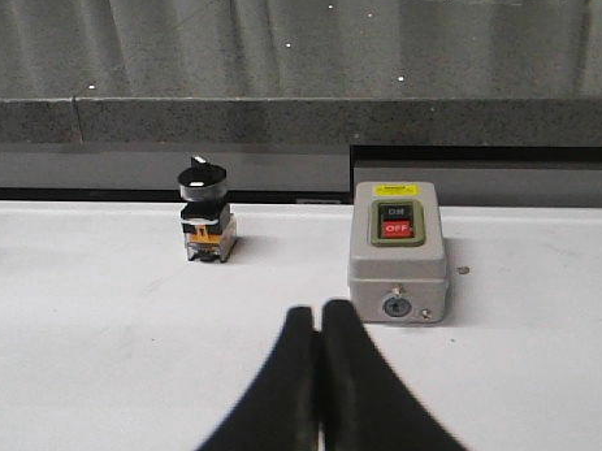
**Which sits further from the lens, the surface at x=91, y=303 or the surface at x=199, y=107? Answer in a sentence.**
Between the surface at x=199, y=107 and the surface at x=91, y=303, the object deeper in the scene is the surface at x=199, y=107.

**From where this photo was taken, how far away is the surface at x=323, y=138? Answer in a sentence.**
The distance from the camera to the surface at x=323, y=138 is 20 inches.

**The surface at x=349, y=416 and the surface at x=147, y=309: how much farther off is the second one? Answer in a sentence.**
How much farther the surface at x=147, y=309 is than the surface at x=349, y=416 from the camera: 14 inches.

**The surface at x=144, y=138 is how far from the camera? Answer in a sentence.**
The surface at x=144, y=138 appears at a camera distance of 21 inches.

**The surface at x=468, y=161 — depth? Answer in a sentence.**
The surface at x=468, y=161 lies at roughly 20 inches from the camera.

**distance from the surface at x=349, y=416 to the surface at x=91, y=303? Answer in a sentence.**
As the crow flies, the surface at x=349, y=416 to the surface at x=91, y=303 is 15 inches.

